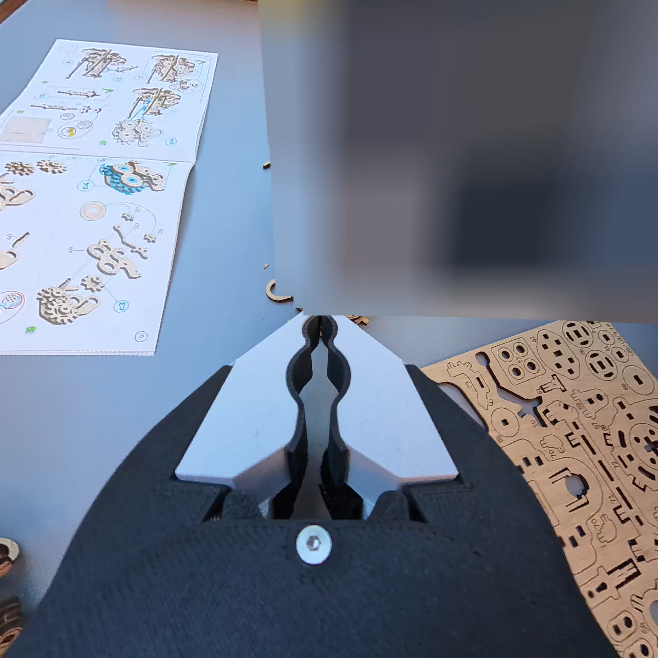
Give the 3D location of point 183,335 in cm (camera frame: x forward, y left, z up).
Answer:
(16.4, 8.1, -0.4)

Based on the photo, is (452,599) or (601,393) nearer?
(452,599)

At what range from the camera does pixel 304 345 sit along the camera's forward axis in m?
0.106

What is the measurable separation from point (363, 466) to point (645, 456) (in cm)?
18.8

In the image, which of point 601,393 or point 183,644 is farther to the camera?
point 601,393

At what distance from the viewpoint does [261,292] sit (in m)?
0.181

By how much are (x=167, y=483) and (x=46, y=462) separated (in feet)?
0.389

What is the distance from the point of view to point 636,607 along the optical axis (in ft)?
0.422

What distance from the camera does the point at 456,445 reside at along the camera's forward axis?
0.231ft

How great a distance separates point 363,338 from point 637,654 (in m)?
0.175

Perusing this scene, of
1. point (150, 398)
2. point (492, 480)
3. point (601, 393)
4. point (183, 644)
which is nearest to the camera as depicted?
point (183, 644)

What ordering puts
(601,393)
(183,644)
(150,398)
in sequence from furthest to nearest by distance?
(601,393) > (150,398) > (183,644)

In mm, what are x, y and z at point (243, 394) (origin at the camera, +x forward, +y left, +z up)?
(84, 25, -19)

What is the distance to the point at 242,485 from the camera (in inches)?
2.47

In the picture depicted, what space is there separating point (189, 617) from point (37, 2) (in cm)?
52.1

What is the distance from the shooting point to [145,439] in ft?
0.233

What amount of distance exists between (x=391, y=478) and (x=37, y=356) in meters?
0.186

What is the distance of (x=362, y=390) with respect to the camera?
0.086 metres

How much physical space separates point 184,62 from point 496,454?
385mm

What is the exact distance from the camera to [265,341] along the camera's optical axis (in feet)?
0.352

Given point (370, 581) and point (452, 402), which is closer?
point (370, 581)

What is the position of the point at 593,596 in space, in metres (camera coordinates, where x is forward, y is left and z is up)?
(0.129, -0.115, -0.118)

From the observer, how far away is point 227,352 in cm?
16.2
